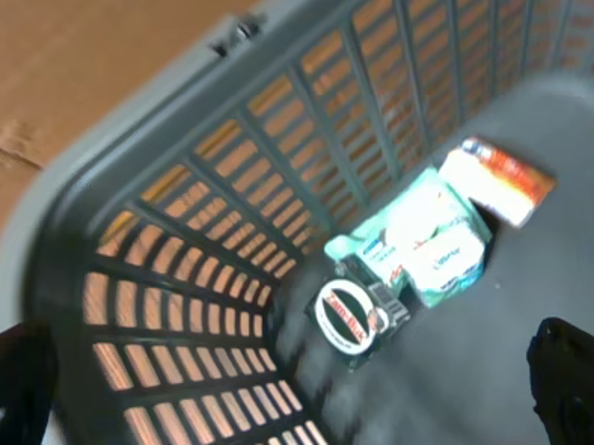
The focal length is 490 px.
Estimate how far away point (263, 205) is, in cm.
33.0
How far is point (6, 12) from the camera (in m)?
0.32
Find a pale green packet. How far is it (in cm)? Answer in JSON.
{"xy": [416, 243], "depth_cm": 37.7}
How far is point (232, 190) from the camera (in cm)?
29.7
